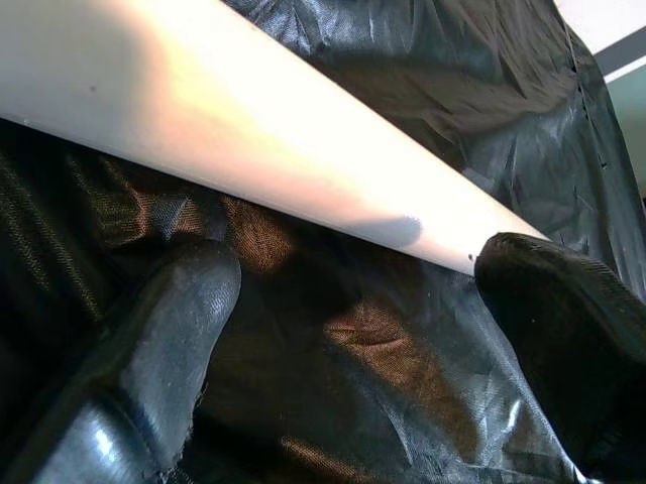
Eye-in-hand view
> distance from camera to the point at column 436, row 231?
12.2 cm
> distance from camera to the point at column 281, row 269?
11.9 cm
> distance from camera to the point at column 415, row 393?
13.3 cm
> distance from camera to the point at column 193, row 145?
8.0 cm
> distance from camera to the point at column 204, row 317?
8.0 cm
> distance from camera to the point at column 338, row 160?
9.8 cm
